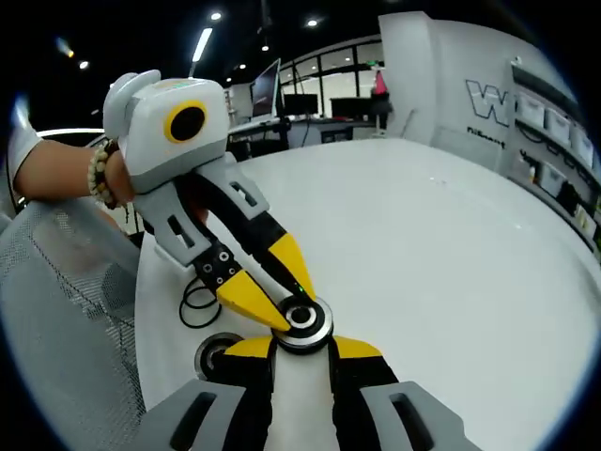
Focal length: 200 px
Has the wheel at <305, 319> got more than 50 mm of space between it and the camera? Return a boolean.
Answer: True
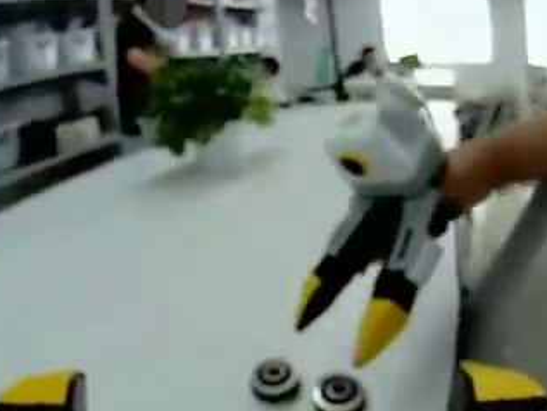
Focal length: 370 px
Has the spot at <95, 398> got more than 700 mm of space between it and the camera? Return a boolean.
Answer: False
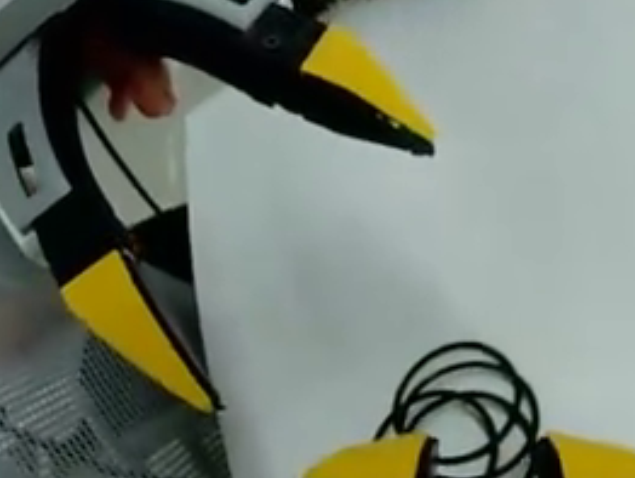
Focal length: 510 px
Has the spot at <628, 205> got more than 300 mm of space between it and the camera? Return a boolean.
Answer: False
